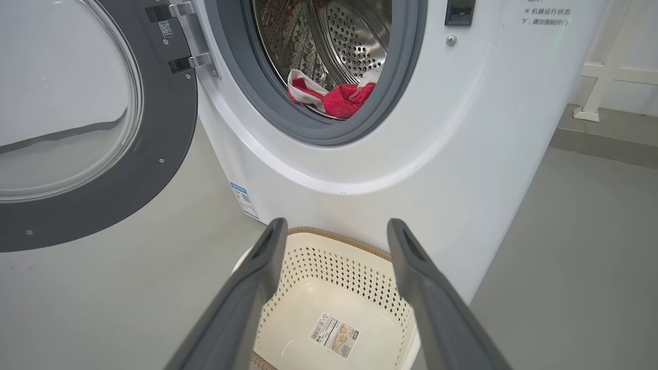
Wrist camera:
What depth does the camera see the surface at x=268, y=251 at? Report lengths in meters.

The surface at x=268, y=251 sits about 0.084 metres away.

Checking: how far is the surface at x=442, y=204 from my camera right now? Report lengths in meters.

It's 0.316 metres away.

How far is the surface at x=582, y=143 from where the picture was taken? Report lengths in meters.

Approximately 0.779 metres.

Need the camera-distance difference: the surface at x=222, y=129 minus the surface at x=434, y=198. Report lengths in meters.

Roughly 0.216 metres.

